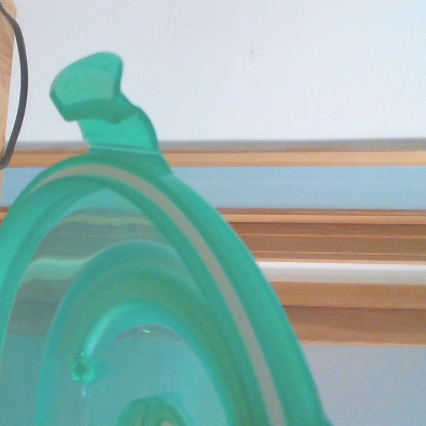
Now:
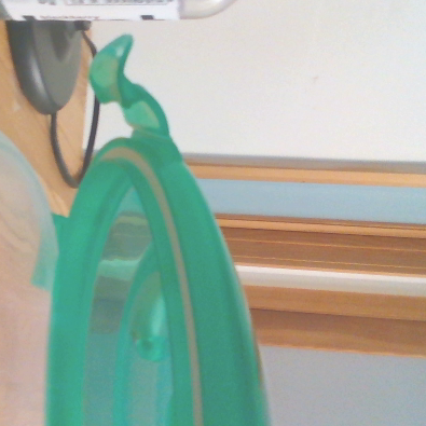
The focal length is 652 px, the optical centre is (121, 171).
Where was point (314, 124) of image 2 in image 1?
[257, 103]
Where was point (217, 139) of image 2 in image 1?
[162, 123]
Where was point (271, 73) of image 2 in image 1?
[205, 49]
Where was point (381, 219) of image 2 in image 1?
[347, 206]
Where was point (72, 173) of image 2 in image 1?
out of view
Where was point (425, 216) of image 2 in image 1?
[390, 200]
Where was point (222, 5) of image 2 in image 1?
out of view
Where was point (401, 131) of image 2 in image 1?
[345, 106]
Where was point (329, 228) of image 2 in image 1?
[296, 217]
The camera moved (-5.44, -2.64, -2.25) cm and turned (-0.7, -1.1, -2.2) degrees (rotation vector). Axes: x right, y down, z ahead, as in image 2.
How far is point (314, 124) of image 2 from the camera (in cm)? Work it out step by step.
Same point in image 1: (257, 103)
Lens distortion: small
With the camera's turn undone = (257, 103) rotated by (0.7, 1.1, 2.2) degrees = (273, 100)
Disparity in x = 273 - 314 = -41 px
Pixels from centre = 273 - 121 = 152 px
Depth = (focal length * move right - pixels from centre * move ahead) / disparity = (652 * (-5.44) - 152 * (-2.25)) / (-41) = (-3546.88 - (-342)) / (-41) = -3204.88 / (-41) = 78.2 cm
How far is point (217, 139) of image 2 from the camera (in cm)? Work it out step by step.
Same point in image 1: (162, 123)
Lens distortion: small
With the camera's turn undone = (162, 123) rotated by (0.7, 1.1, 2.2) degrees = (177, 117)
Disparity in x = 177 - 217 = -40 px
Pixels from centre = 177 - 121 = 56 px
Depth = (focal length * move right - pixels from centre * move ahead) / disparity = (652 * (-5.44) - 56 * (-2.25)) / (-40) = (-3546.88 - (-126)) / (-40) = -3420.88 / (-40) = 85.5 cm
